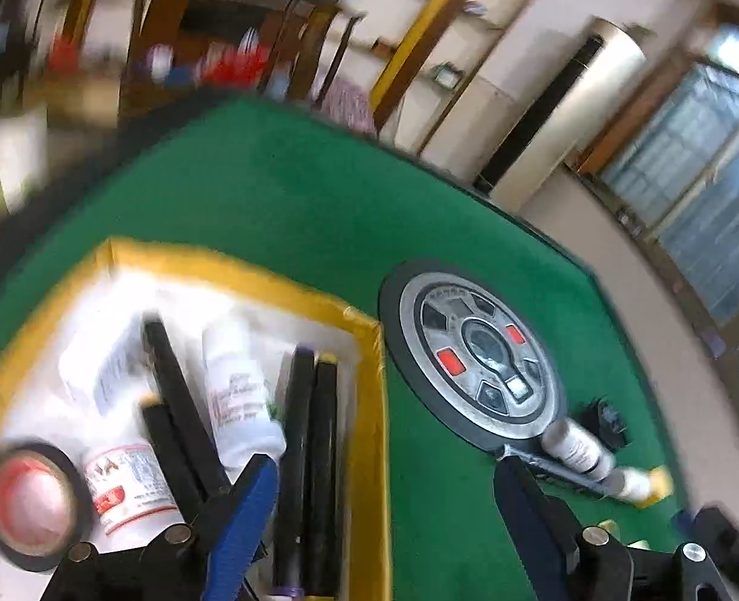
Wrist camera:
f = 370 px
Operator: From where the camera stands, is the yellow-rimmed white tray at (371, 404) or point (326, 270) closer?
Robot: Should be the yellow-rimmed white tray at (371, 404).
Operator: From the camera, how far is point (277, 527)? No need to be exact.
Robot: Close to 14 cm.
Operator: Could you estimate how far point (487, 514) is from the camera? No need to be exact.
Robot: Roughly 21 cm from the viewpoint.
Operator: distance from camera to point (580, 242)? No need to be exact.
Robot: 162 cm from the camera.
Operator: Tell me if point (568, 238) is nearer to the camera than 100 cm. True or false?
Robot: False.
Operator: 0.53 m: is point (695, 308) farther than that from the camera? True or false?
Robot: True.
